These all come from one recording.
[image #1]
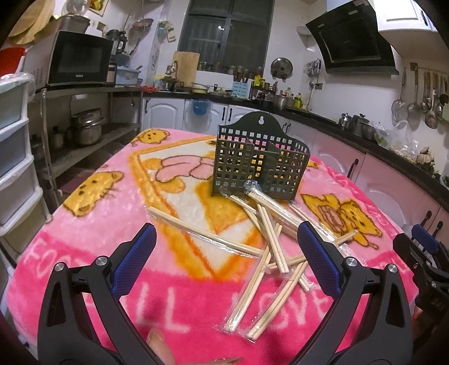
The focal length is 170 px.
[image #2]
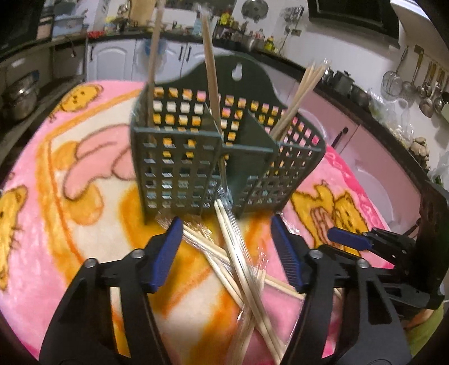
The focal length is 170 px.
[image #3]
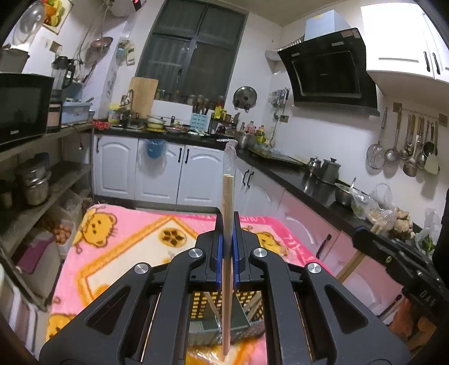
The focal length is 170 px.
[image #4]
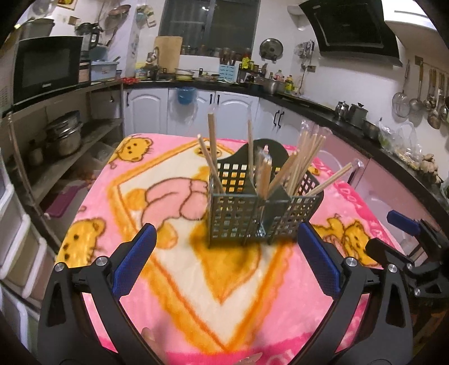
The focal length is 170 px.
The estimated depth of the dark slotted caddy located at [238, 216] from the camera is 245 millimetres.
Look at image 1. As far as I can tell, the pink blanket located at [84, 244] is 160 millimetres from the camera.
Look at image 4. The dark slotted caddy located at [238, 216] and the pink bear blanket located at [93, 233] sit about 263 millimetres from each other.
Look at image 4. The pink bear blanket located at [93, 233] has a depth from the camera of 235 millimetres.
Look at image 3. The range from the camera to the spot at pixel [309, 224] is 672 millimetres.
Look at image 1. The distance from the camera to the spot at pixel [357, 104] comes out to 1030 millimetres.
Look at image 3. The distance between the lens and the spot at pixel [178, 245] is 482 millimetres.
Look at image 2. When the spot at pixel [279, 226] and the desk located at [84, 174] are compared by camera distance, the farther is the desk located at [84, 174].
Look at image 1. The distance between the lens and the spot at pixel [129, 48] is 1274 millimetres.
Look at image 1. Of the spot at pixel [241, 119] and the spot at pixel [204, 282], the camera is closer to the spot at pixel [204, 282].
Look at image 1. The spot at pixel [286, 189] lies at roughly 333 millimetres from the camera.
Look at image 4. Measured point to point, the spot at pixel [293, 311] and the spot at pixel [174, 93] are 1561 millimetres apart.
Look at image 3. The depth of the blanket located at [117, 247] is 392 millimetres.
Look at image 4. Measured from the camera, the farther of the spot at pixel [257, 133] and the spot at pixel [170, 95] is the spot at pixel [257, 133].
